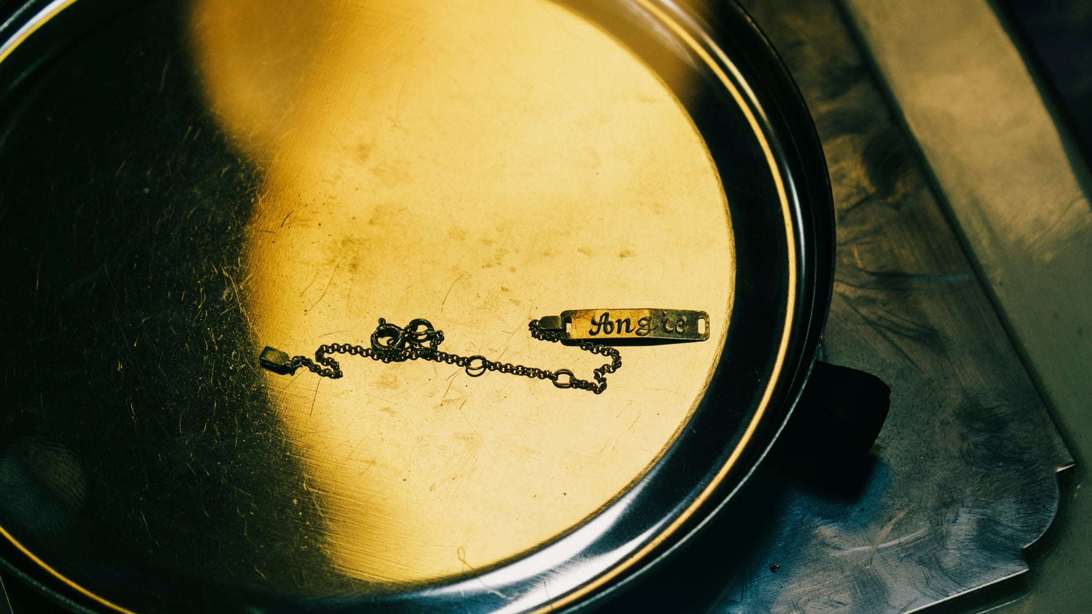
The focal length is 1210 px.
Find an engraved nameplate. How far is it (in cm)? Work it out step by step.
Pixel: (634, 325)
Opposite edges: (554, 317), (709, 326)
Size in pixels = sqrt((709 - 554)^2 + (326 - 317)^2) = 155 px
Physical size: about 3.0 cm
Distance = focal length * physical size / size in pixels = 1210 * 3.0 / 155 = 23.4 cm
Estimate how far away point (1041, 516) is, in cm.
23.8
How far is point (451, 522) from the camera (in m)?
0.223
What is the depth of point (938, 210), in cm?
26.6
